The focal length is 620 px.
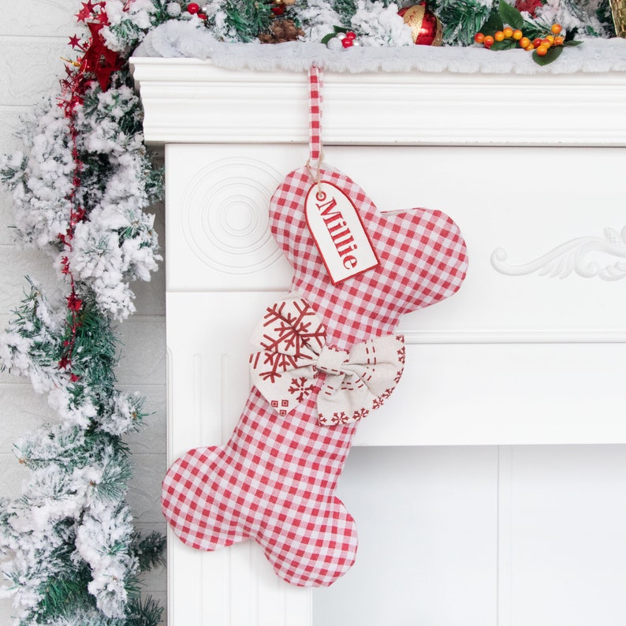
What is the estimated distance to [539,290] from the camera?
2.81ft

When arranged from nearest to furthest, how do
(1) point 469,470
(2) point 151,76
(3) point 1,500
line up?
1. (2) point 151,76
2. (3) point 1,500
3. (1) point 469,470

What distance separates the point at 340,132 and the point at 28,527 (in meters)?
0.68

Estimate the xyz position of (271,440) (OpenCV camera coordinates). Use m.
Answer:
(-0.05, 0.16, 0.77)

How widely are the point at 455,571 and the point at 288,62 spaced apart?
0.89 m

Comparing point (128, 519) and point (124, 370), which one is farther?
point (124, 370)

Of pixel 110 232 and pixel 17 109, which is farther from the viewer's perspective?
pixel 17 109

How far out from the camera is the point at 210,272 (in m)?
0.82

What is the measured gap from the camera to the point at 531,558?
3.67 feet

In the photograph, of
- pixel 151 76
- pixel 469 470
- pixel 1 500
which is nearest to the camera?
pixel 151 76

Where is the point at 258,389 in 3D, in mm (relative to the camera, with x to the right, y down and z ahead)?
(-66, 94, 759)

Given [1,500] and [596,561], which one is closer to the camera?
[1,500]

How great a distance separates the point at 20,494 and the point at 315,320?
0.65m

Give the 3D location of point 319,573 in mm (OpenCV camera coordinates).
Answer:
(8, 327, 780)

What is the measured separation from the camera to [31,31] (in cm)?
102

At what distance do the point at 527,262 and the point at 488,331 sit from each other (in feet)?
0.36

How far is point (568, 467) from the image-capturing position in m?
1.11

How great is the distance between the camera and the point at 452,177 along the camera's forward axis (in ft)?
2.74

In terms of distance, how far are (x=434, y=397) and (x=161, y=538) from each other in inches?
19.7

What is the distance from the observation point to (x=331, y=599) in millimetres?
1083

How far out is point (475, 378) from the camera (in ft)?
2.80

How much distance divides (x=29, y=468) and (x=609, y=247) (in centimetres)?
87

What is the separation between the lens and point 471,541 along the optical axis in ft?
3.61
